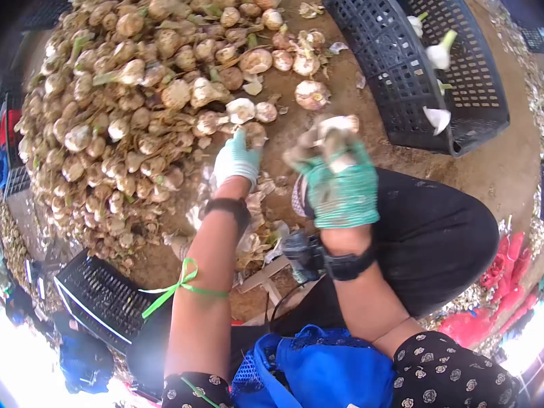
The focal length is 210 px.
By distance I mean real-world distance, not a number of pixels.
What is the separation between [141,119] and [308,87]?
34.4 cm

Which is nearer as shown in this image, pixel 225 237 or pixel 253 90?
pixel 225 237

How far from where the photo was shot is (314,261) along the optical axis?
228mm

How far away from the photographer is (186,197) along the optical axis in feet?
1.66

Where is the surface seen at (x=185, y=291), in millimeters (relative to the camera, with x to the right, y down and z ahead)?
(-103, 103, 216)

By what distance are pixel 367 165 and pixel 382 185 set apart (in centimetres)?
10.3

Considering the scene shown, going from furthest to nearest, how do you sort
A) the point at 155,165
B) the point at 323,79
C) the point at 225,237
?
the point at 323,79, the point at 155,165, the point at 225,237

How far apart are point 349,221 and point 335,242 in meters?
0.03

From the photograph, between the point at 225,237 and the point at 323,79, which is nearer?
the point at 225,237

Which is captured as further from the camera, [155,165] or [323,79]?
[323,79]

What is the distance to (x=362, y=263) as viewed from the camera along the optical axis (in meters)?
0.19

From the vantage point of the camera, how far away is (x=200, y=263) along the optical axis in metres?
0.24

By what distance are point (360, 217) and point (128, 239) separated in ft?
1.91

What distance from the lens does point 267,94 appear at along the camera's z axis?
42.9cm

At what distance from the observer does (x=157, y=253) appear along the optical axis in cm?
57.8

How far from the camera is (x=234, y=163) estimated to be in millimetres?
331

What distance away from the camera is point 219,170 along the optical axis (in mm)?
348

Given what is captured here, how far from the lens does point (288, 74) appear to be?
0.41 metres

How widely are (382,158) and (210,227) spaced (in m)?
0.45

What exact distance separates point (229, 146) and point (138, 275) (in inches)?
24.00

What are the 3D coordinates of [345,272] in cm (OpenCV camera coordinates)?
(7.7, 7.3, 20.1)

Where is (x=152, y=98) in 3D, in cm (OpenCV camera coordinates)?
(-23.8, -20.7, 32.4)

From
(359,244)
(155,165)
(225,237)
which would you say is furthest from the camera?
(155,165)
